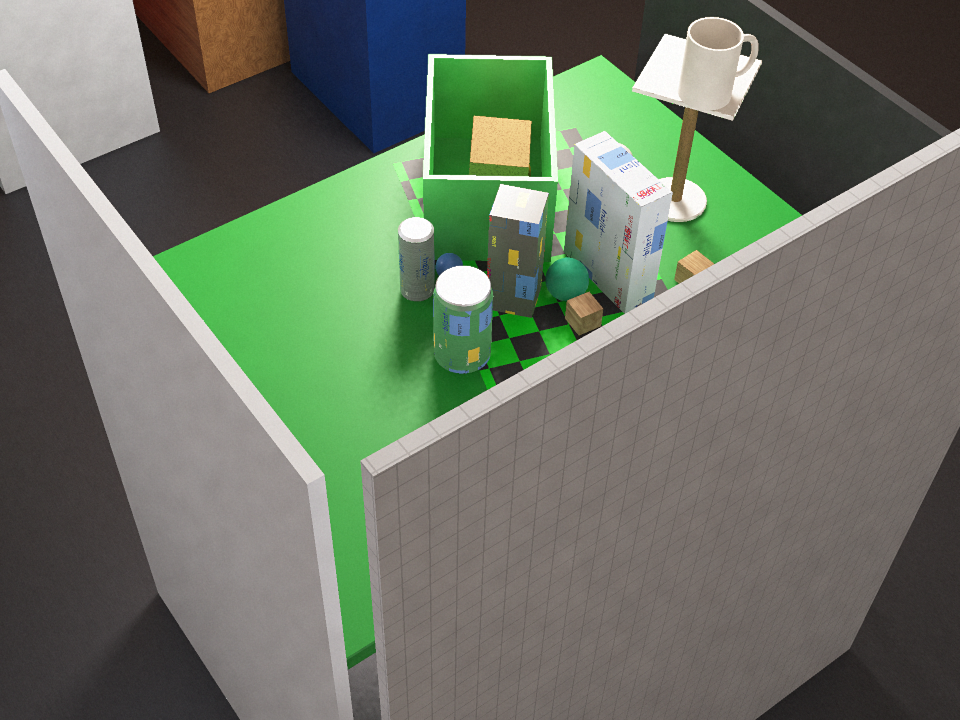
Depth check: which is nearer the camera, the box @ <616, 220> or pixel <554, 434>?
Should be pixel <554, 434>.
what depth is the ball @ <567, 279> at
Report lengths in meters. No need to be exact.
2.0 m, roughly.
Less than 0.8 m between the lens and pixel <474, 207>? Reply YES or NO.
NO
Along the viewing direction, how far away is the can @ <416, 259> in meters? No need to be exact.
It's roughly 1.9 m from the lens.
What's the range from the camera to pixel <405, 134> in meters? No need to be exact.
Around 3.6 m.
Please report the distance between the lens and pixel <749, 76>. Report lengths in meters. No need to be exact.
I'd say 2.0 m.
